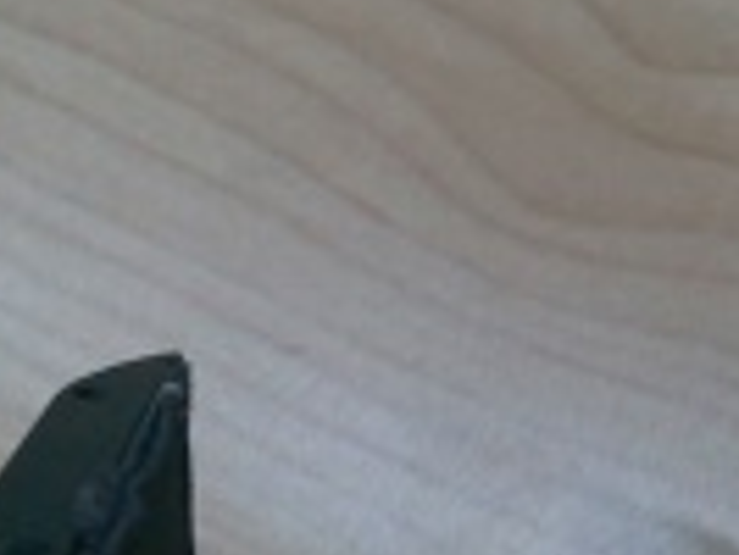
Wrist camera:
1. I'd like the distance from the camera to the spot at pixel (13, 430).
136 mm
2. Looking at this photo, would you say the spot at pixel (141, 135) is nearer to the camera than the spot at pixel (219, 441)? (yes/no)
no
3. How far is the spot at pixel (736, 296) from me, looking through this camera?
136 mm
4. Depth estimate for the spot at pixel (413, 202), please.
145 mm
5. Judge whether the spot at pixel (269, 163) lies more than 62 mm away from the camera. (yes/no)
yes
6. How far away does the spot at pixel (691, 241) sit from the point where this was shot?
139 mm
